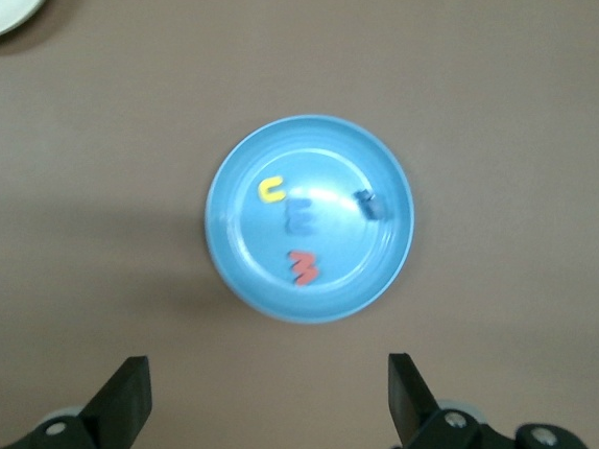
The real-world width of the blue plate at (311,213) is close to 20 cm.
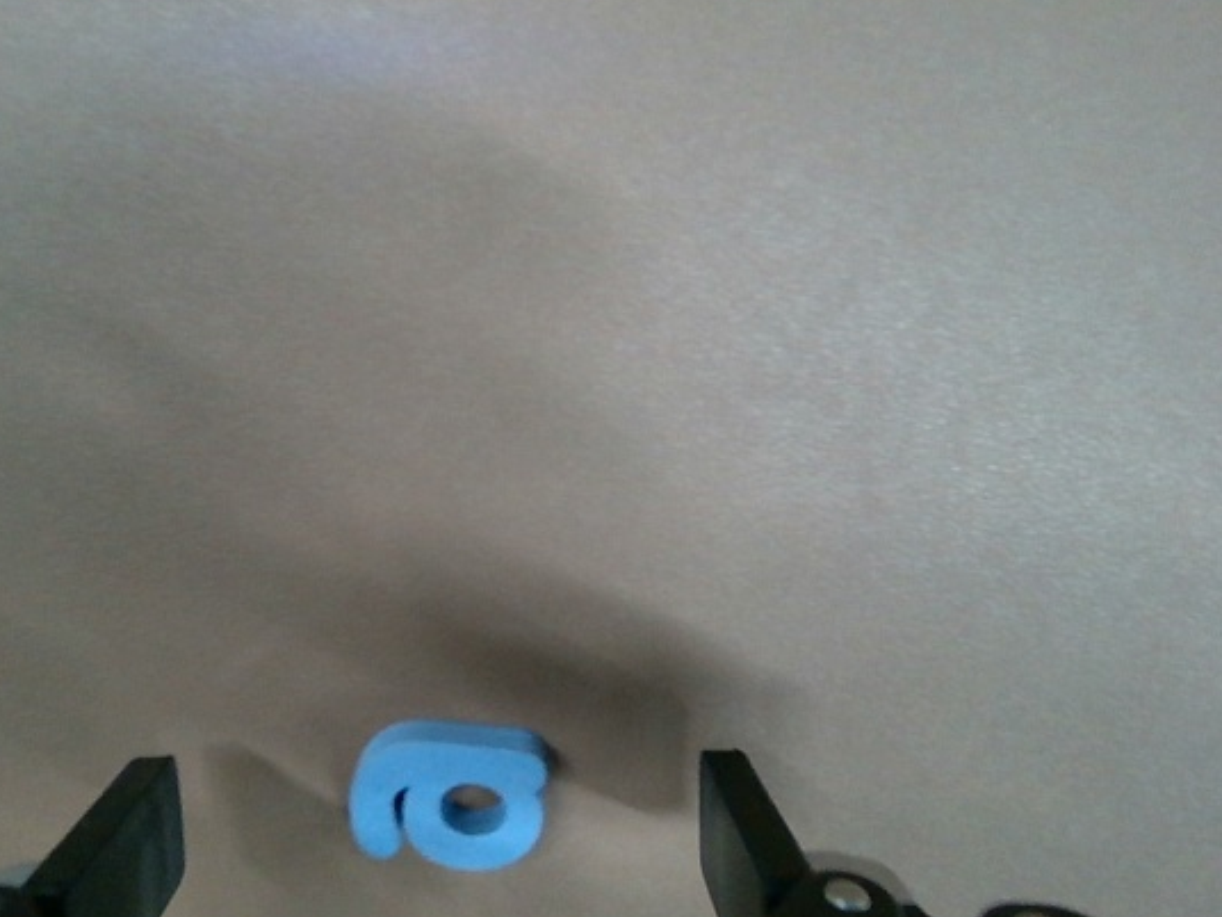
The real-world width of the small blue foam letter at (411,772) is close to 3 cm.
